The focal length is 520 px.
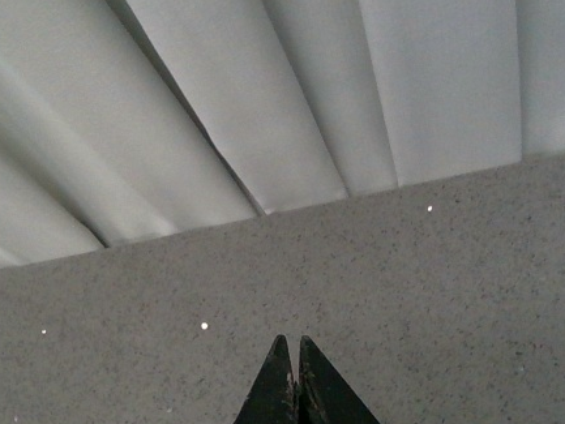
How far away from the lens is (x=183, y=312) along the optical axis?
1.530 feet

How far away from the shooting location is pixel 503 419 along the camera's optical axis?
1.088 ft

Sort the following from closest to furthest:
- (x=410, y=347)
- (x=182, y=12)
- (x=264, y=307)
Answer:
(x=182, y=12), (x=410, y=347), (x=264, y=307)

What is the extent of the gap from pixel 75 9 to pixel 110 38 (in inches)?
1.14

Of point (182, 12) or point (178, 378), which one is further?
point (178, 378)

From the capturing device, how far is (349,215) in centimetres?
46.3

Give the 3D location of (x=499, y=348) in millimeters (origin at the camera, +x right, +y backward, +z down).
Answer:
(145, -357, 92)

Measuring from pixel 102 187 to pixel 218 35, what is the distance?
0.233m

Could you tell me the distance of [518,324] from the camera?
1.190 ft

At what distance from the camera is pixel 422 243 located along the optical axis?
0.423 meters

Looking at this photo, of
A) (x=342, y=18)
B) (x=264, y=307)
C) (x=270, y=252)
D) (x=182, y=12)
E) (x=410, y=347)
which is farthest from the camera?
(x=270, y=252)

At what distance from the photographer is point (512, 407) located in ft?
1.094

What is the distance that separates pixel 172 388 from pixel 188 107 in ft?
0.758

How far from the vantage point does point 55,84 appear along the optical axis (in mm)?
368

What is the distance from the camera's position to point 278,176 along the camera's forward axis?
44.1cm

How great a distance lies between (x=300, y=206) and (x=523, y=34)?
0.721 feet

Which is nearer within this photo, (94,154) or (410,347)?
(410,347)

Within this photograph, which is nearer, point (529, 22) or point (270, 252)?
point (529, 22)

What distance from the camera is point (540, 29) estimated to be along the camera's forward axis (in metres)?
0.361

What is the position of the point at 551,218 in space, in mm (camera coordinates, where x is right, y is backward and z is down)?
(196, -398, 5)

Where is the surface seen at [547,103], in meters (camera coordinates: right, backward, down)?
(0.197, -0.408, -0.081)

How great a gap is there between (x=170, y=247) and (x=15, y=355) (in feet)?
0.651
